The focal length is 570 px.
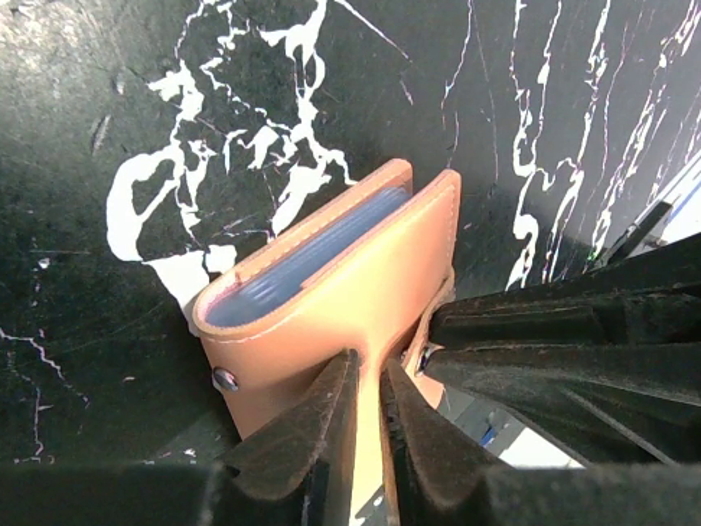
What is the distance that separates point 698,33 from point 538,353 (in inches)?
10.79

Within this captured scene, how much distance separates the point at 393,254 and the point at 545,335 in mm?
51

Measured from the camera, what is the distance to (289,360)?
12.2 centimetres

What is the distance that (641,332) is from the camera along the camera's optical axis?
14.1 cm

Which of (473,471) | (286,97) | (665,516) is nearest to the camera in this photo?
(665,516)

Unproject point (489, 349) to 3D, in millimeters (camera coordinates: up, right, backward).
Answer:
(-24, 39, -154)

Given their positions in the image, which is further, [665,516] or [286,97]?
[286,97]

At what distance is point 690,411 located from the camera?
135 mm

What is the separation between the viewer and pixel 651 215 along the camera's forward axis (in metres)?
0.440

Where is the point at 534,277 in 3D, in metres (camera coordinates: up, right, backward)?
(-0.008, 0.095, -0.287)

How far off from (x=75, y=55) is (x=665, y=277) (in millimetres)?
132

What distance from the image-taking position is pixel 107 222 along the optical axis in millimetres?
98

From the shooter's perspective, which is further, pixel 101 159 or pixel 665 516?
pixel 101 159

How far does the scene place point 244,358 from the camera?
0.116 m

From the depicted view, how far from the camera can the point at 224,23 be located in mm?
99

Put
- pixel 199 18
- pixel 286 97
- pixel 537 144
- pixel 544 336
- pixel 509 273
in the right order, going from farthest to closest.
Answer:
pixel 509 273 → pixel 537 144 → pixel 544 336 → pixel 286 97 → pixel 199 18

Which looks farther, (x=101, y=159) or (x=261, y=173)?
(x=261, y=173)

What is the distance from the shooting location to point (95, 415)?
114mm

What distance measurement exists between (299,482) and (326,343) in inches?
2.43

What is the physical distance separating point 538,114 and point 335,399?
14.5 centimetres

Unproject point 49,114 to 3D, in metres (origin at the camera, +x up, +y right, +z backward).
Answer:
(0.021, -0.044, -0.084)

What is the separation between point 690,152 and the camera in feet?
1.461

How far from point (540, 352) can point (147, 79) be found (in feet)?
0.356
